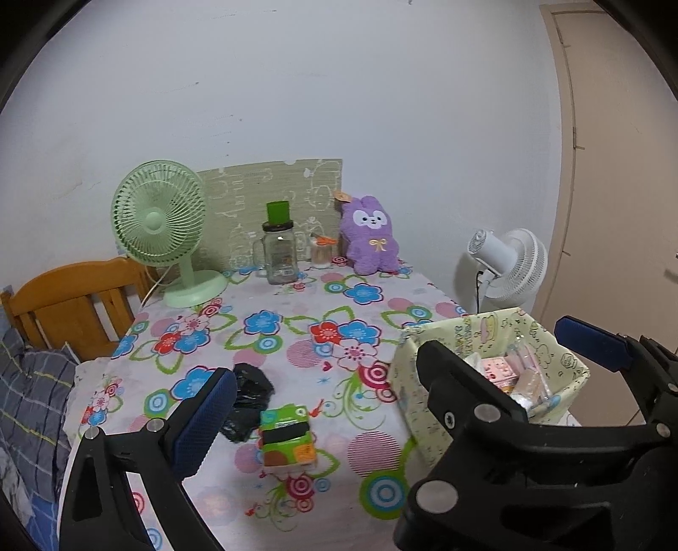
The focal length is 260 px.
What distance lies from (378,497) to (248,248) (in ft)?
2.134

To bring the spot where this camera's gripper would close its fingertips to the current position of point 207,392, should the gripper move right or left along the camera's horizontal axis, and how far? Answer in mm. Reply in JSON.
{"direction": "left", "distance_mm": 52}

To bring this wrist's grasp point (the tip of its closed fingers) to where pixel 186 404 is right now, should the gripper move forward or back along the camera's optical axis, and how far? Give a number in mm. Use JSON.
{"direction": "back", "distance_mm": 53}

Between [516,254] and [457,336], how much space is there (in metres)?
0.621

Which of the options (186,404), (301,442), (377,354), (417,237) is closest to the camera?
(186,404)

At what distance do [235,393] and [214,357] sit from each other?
0.313 metres

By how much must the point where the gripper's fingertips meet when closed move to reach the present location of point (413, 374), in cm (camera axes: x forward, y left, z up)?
(11.1, -7.1, -4.2)

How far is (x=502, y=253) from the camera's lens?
698 millimetres

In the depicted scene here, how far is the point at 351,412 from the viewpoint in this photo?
11.56 inches

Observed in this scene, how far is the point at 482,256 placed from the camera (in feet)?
2.359

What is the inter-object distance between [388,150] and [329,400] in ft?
2.163

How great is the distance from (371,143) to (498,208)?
56.4 centimetres

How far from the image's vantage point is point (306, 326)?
0.453 metres

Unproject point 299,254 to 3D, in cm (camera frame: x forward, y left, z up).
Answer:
(72.7, 11.8, 11.8)

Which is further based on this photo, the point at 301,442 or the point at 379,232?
the point at 379,232

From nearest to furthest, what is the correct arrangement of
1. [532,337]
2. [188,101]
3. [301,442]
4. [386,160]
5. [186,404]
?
[186,404] → [301,442] → [532,337] → [188,101] → [386,160]

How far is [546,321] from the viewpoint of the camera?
1.025 meters

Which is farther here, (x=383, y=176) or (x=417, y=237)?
(x=417, y=237)

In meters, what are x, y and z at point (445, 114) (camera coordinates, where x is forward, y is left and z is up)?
(0.626, -0.327, 0.574)

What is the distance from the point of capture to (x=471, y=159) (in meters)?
0.718

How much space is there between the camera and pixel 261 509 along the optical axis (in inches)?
7.05

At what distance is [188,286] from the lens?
0.546 m

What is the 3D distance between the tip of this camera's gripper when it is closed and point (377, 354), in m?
0.265

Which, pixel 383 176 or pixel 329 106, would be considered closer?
pixel 329 106

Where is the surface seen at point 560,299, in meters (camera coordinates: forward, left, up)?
(0.930, -1.055, -0.014)

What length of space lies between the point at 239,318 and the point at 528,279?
30.45 inches

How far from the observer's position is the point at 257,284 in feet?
1.979
